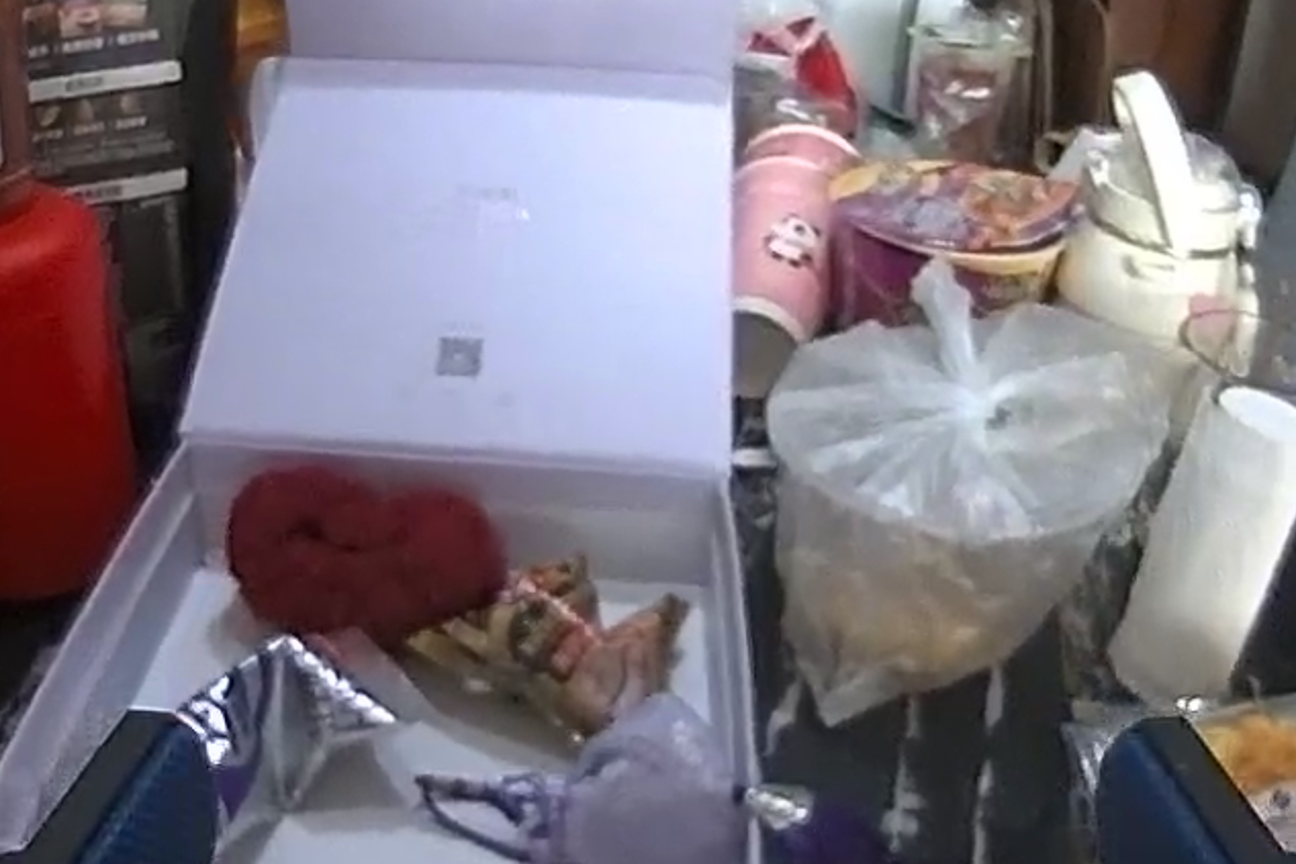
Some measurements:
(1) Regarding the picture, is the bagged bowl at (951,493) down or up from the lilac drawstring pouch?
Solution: up
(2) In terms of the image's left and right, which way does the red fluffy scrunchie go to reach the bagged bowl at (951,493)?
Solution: right
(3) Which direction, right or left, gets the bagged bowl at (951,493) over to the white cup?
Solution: right
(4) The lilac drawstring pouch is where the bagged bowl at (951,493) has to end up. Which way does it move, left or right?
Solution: left
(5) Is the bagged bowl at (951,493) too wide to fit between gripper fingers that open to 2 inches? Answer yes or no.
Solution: Yes
